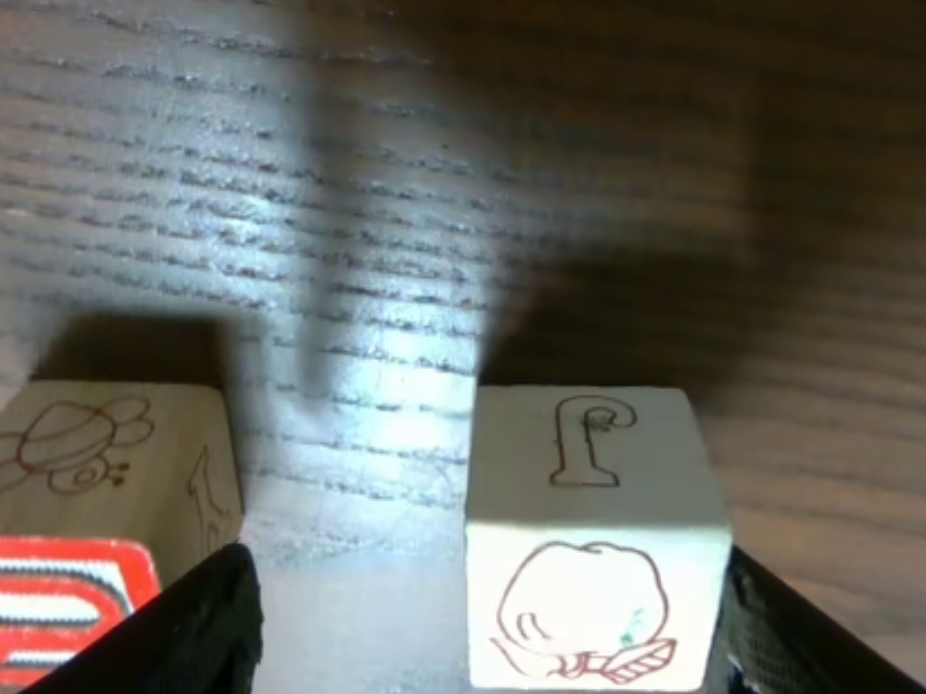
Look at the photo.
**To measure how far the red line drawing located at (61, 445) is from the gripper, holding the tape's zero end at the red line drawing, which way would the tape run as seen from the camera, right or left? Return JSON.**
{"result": "right"}

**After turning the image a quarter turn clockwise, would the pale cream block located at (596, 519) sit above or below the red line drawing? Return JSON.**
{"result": "below"}

